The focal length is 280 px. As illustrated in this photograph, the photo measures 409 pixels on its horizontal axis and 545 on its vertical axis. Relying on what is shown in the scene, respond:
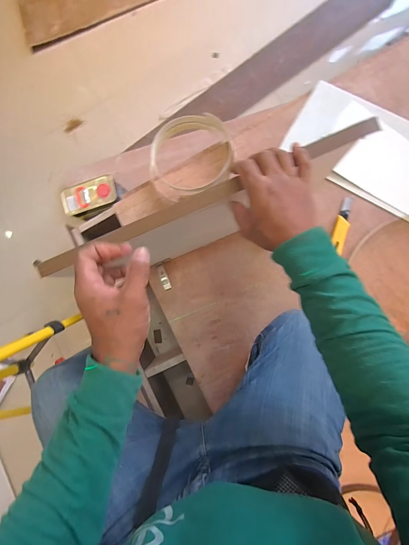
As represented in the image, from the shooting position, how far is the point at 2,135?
128.3 cm

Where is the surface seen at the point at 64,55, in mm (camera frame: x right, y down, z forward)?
(-604, -933, 1195)

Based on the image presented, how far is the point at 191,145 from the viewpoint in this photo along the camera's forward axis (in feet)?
3.309

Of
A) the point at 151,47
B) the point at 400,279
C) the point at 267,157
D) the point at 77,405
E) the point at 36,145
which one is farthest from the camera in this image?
the point at 36,145

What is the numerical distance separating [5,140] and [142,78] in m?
0.708

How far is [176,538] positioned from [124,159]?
1.065m

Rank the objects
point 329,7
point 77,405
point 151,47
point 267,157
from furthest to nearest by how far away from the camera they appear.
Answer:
point 151,47 → point 329,7 → point 267,157 → point 77,405

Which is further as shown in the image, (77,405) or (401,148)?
(401,148)

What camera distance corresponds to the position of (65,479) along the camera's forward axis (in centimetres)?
26.2

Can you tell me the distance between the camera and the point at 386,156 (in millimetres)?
724

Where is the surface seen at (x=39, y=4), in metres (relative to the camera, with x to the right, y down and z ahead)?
(-0.665, -1.079, 1.118)

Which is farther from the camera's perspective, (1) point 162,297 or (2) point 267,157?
(1) point 162,297

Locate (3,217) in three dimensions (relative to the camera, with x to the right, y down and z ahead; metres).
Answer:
(-0.982, -0.267, 1.354)

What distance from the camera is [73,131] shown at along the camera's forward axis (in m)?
1.110

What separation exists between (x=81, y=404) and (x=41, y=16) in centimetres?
155.3

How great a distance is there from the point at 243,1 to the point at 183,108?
0.466m

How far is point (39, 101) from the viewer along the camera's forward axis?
1.252m

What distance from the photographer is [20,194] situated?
4.483 feet

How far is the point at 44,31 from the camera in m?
1.152

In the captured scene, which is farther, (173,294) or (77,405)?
(173,294)

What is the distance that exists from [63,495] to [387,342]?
0.351m

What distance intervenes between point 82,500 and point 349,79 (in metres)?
0.986

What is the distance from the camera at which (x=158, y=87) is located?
1.123 metres
